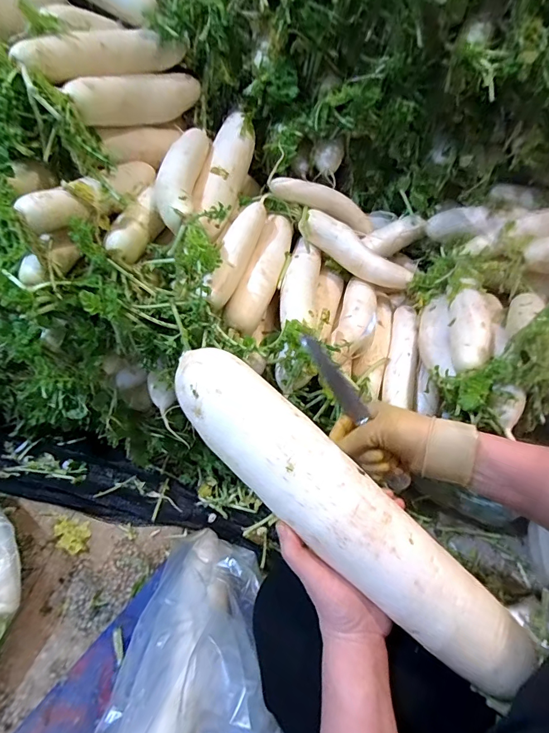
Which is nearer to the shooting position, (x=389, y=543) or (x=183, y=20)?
(x=389, y=543)

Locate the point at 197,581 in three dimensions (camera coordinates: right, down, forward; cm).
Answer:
(-11.2, 31.4, 57.9)

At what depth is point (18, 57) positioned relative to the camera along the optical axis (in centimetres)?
54.3

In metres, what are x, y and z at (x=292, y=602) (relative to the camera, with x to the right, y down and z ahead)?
(0.017, 0.226, 0.378)

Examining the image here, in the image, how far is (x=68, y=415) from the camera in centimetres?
83.3

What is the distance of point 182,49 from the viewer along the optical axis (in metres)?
0.73

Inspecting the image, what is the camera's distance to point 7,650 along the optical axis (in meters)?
0.73

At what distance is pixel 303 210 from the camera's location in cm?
80.4

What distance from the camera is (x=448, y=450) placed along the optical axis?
390 millimetres

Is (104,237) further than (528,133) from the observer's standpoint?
No

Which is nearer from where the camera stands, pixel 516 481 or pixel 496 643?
pixel 496 643

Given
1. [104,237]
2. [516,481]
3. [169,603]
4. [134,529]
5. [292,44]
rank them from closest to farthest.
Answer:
1. [516,481]
2. [169,603]
3. [104,237]
4. [292,44]
5. [134,529]

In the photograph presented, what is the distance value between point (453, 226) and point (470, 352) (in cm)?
32.9

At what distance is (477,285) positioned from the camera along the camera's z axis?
28.59 inches

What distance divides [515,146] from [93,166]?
2.574 ft

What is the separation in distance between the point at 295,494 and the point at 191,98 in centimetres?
81.1

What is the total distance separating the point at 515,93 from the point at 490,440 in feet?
2.27

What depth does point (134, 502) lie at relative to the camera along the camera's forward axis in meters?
0.91

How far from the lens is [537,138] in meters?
0.74

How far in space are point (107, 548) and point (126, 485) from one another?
0.15 meters

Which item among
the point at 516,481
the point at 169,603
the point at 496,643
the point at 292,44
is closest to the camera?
the point at 496,643

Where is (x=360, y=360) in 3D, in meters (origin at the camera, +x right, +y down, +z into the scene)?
(0.165, -0.011, 0.756)

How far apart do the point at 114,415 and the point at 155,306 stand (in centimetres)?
30.0
